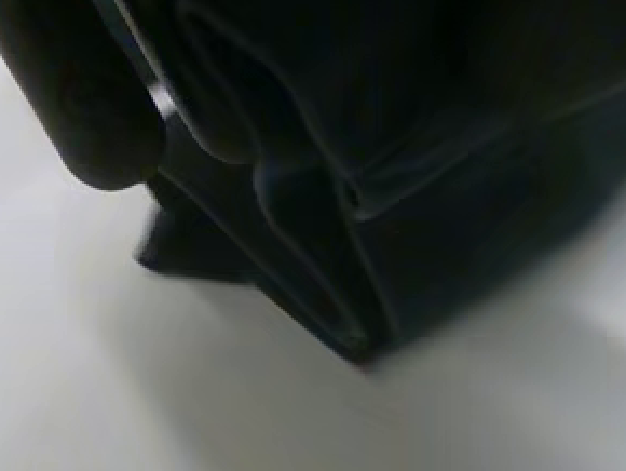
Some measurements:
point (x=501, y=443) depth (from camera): 7.1 inches
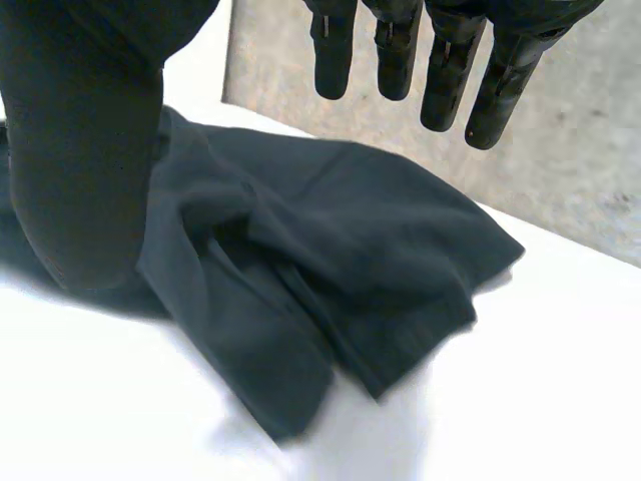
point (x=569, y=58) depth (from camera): 20.2 inches
